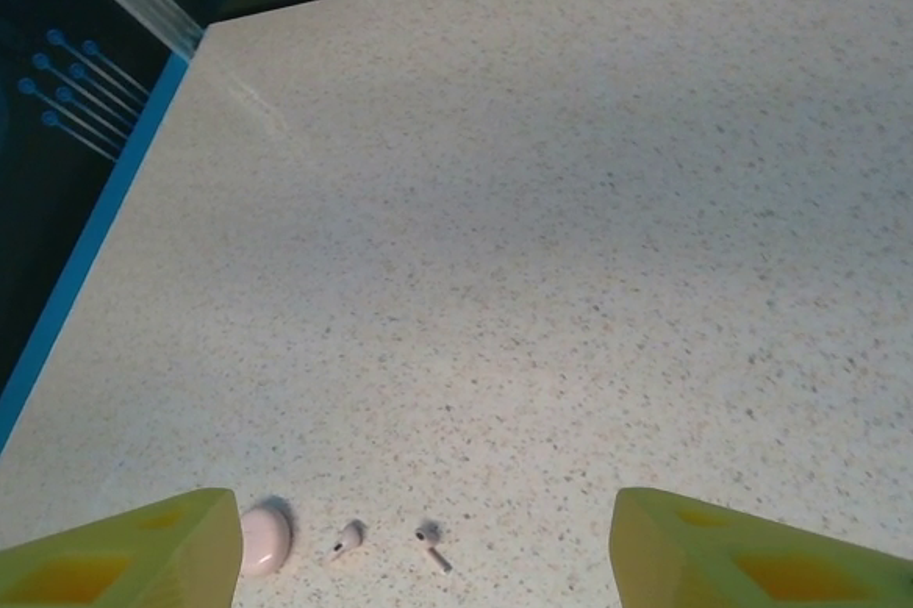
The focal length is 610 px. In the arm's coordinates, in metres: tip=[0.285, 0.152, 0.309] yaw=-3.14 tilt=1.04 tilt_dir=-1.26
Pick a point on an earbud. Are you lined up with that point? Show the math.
Earbud: at (352, 535)
Going straight down, the gripper lands at: (678, 591)
Error right in the image ≈ -0.203 m
Error up in the image ≈ 0.041 m
Image right, in the arm's axes = (cos(yaw), sin(yaw)) = (cos(-3.14), sin(-3.14)) = (-1.000, -0.002)
Image up, in the arm's axes = (-sin(yaw), cos(yaw)) = (0.002, -1.000)
Move = error right × image right + error up × image up = -0.203 × (-1.000, -0.002) + 0.041 × (0.002, -1.000) = (0.203, -0.041) m
Target = tip + move = (0.285, 0.152) + (0.203, -0.041) = (0.488, 0.111) m
Length of the move = √(0.203² + (-0.041)²) = 0.207 m
Lined up (within 0.02 m)? 0.207 ≥ 0.02, so no
